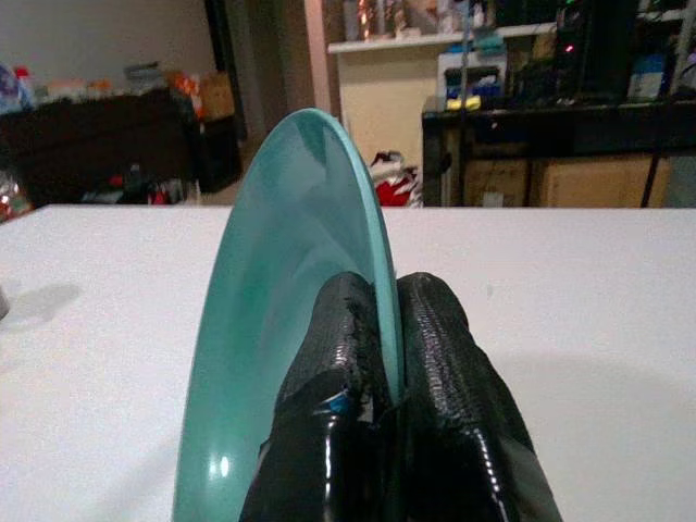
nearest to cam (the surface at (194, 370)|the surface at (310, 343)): surface at (310, 343)
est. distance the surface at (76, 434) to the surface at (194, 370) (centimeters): 18.9
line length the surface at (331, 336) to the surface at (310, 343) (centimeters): 0.4
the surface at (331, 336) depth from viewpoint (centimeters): 6.9
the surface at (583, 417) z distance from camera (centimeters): 30.3
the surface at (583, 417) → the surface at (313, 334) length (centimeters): 30.0
